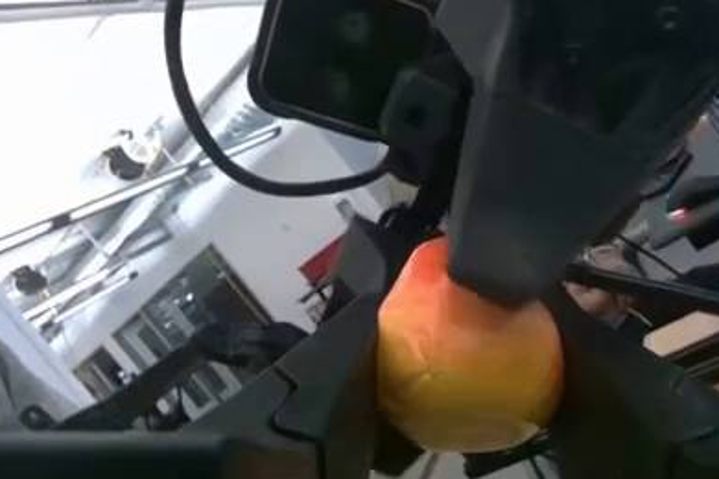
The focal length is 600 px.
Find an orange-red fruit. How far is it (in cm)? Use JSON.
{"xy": [465, 349], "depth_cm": 8.1}
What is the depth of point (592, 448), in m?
0.080
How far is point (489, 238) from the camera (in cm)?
8.6
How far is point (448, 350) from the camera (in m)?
0.081
